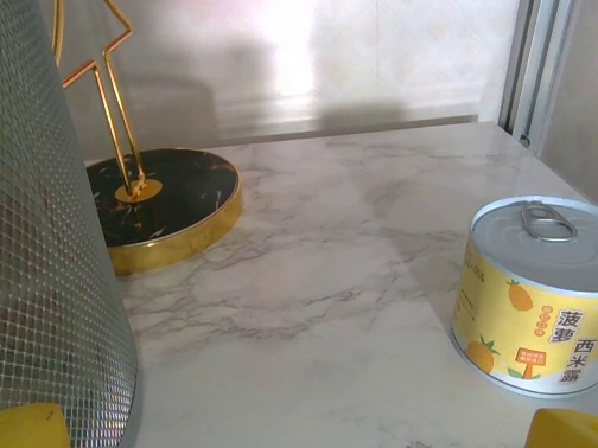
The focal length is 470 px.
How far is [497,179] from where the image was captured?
378 mm

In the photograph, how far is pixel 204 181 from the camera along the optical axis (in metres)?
0.36

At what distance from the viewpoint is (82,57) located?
1.433ft

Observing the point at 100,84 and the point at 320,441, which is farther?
the point at 100,84

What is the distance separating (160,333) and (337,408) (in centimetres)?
10.7

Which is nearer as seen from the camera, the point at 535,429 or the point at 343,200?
the point at 535,429

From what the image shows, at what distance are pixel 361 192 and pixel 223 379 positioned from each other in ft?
0.65

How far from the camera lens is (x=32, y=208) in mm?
135

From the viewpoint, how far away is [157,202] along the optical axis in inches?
13.48

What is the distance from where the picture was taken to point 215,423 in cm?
20.5

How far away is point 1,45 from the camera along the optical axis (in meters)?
0.12

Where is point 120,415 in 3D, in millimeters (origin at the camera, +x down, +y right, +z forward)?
(80, -74, 188)

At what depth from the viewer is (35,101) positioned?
0.14 m

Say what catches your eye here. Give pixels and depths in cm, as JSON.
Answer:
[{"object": "small yellow-labelled metal can", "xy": [549, 295], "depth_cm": 17.9}]

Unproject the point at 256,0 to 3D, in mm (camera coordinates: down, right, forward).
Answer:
(-201, -38, 430)

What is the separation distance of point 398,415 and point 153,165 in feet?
0.94

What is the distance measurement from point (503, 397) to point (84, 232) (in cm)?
19.1

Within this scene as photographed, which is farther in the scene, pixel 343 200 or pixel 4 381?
pixel 343 200
